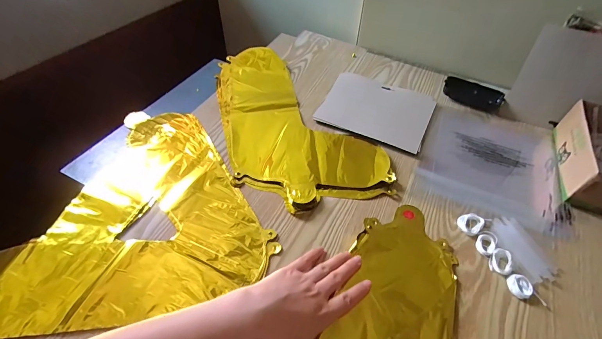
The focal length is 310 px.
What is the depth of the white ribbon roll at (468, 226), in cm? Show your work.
Endpoints: (456, 223), (485, 223)
Real span ≈ 4.0 cm
Span in pixels = 485 − 456 = 29 px
Depth = focal length × real span / span in pixels = 310 × 4.0 / 29 = 42.8 cm
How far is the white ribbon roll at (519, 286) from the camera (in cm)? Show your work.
Endpoints: (507, 286), (532, 286)
Real span ≈ 3.0 cm
Span in pixels = 532 − 507 = 25 px
Depth = focal length × real span / span in pixels = 310 × 3.0 / 25 = 37.2 cm
